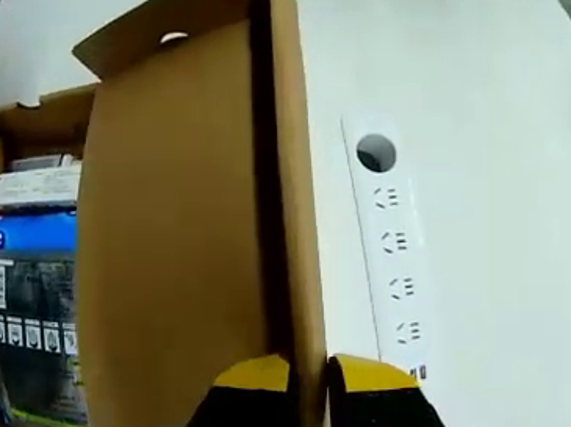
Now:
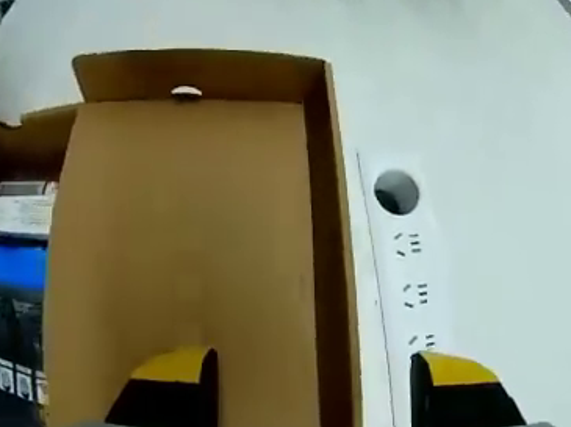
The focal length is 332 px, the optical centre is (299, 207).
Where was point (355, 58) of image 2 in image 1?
[341, 34]
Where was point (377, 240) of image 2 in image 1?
[359, 192]
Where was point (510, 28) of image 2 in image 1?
[490, 6]
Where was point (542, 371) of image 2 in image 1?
[514, 319]
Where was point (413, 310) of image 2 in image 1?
[393, 255]
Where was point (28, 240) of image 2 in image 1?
[52, 207]
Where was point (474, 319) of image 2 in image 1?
[448, 267]
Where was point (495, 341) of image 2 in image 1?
[468, 288]
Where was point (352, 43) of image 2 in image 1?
[338, 21]
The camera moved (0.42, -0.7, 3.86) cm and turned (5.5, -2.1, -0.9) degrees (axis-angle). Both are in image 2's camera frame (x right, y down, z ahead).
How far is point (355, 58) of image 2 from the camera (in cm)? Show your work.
In image 1: (341, 34)
Lens distortion: too large to triangulate
Estimated depth ≈ 31.7 cm
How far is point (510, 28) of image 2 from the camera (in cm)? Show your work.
In image 1: (490, 6)
Lens distortion: too large to triangulate
Estimated depth ≈ 37.9 cm
